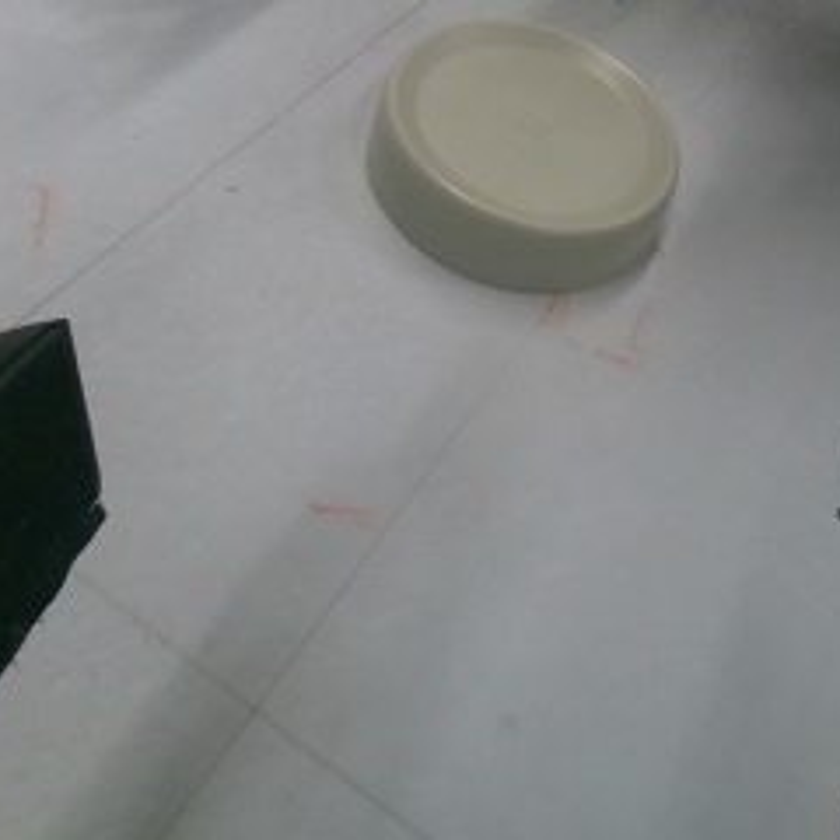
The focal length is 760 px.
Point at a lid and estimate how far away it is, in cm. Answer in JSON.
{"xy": [526, 148], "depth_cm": 19.6}
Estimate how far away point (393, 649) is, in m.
0.150
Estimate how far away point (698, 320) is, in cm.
20.4
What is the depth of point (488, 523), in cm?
16.6
